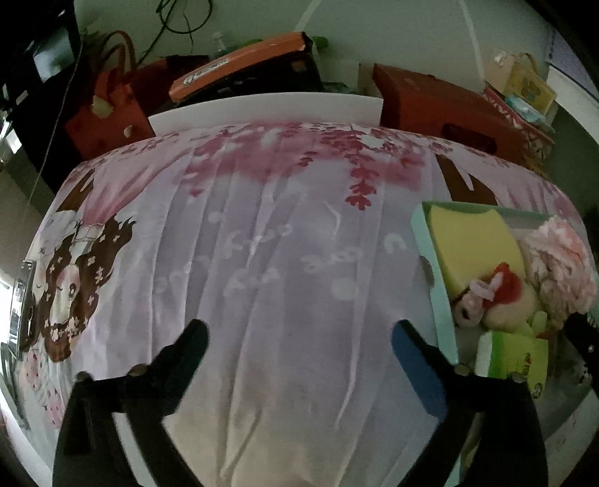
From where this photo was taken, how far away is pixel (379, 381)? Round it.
13 cm.
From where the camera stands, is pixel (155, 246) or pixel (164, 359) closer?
Pixel (164, 359).
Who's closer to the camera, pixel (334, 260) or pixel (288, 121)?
Pixel (334, 260).
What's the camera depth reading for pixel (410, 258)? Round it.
17 cm.
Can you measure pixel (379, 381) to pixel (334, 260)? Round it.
9 cm.
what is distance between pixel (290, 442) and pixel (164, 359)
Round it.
10 cm.
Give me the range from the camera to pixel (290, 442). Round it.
11 cm.
